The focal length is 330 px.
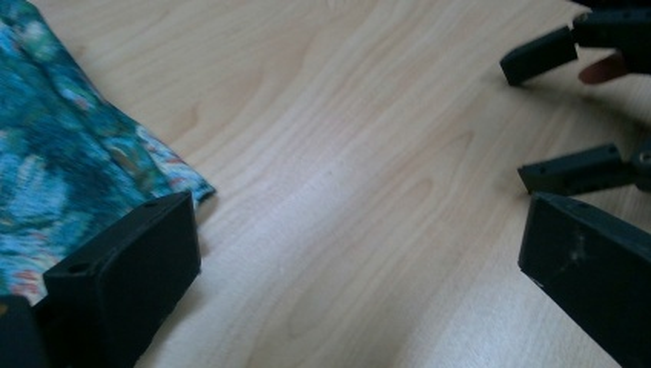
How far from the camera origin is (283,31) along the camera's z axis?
0.804 feet

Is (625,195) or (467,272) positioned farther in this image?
(625,195)

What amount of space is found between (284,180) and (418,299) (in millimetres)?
84

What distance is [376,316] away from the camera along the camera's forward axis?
136 mm

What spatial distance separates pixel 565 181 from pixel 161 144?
0.196m

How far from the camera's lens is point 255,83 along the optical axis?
210 mm

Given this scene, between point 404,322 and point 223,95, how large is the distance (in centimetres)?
16.0

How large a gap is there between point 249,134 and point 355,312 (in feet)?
0.359

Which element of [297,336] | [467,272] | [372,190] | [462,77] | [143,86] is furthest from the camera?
[462,77]

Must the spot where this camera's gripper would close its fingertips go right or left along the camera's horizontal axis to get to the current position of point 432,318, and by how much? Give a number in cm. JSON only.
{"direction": "right", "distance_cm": 3.5}

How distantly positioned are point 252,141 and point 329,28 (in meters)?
0.125

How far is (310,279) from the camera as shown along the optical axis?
14.3cm

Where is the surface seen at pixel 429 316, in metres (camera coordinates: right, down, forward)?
(0.043, 0.055, 0.138)

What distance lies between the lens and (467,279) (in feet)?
0.487

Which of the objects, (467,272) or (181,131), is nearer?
(467,272)

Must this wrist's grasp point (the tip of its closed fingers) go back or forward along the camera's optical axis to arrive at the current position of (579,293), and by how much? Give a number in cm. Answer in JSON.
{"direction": "back", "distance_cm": 4.3}

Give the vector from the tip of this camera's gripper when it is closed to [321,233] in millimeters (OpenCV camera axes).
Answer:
(-12, 15, 42)

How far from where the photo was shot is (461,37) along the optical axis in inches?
10.23

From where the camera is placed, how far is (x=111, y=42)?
8.79 inches

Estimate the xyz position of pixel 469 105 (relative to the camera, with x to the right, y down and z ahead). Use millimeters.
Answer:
(93, -52, 215)

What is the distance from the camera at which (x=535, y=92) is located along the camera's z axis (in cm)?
22.8

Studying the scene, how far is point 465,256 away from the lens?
0.155m

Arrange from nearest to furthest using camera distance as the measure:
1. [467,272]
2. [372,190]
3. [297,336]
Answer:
1. [297,336]
2. [467,272]
3. [372,190]

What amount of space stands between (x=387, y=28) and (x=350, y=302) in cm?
21.3

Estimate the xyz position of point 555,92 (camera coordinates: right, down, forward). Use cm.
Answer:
(15.9, -6.4, 23.0)

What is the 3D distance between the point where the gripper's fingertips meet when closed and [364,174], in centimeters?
6.6

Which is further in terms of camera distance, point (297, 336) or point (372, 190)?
point (372, 190)
